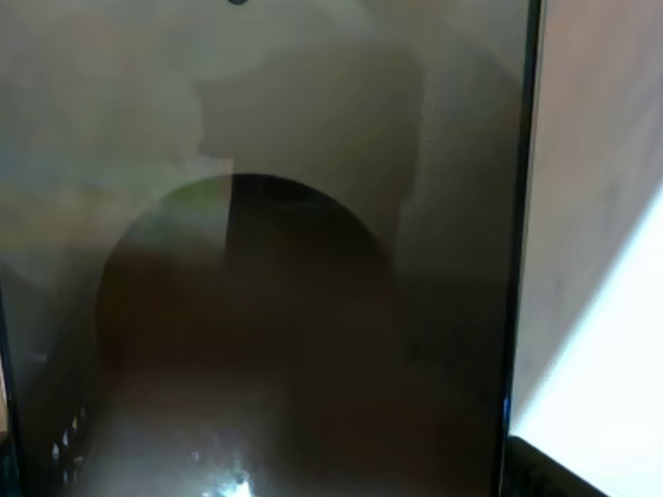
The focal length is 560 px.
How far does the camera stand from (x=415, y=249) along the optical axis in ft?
0.27

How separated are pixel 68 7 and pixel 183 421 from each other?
6.2 centimetres

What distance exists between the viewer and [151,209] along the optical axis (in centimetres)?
7.9

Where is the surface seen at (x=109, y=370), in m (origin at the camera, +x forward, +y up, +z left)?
(0.083, -0.019, 0.034)

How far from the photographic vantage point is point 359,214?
0.08 metres

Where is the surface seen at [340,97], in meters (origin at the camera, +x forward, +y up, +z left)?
(0.078, 0.021, -0.001)

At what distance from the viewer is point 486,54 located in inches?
3.08

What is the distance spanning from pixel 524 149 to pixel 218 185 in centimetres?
4.3

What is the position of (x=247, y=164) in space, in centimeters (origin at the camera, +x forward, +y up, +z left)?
(7.9, 1.2, 1.2)

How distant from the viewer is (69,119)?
7.5cm

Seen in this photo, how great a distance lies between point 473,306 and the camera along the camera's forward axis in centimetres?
8.6

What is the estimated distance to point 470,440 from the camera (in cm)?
8.9

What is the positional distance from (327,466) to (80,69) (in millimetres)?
70

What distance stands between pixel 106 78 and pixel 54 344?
4.0 centimetres

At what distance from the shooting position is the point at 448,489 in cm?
9.1

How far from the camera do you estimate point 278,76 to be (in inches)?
3.02

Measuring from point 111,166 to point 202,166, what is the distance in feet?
0.04

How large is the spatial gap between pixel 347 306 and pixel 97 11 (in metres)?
0.05
